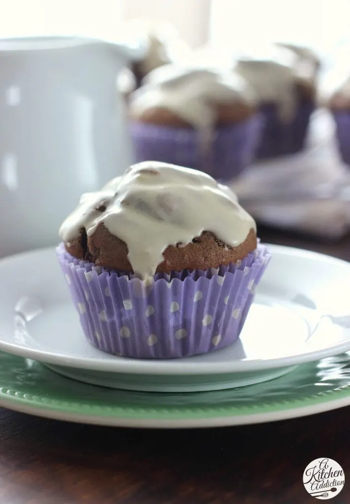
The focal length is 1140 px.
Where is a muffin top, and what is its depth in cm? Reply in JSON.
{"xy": [159, 222], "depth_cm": 37.3}
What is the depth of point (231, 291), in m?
0.388
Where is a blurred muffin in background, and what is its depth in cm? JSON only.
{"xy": [196, 120], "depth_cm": 62.2}
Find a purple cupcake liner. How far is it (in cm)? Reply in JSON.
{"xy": [162, 307], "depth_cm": 37.8}
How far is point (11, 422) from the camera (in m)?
0.346
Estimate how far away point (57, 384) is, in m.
0.347
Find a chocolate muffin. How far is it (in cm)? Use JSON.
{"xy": [161, 263], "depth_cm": 37.3}
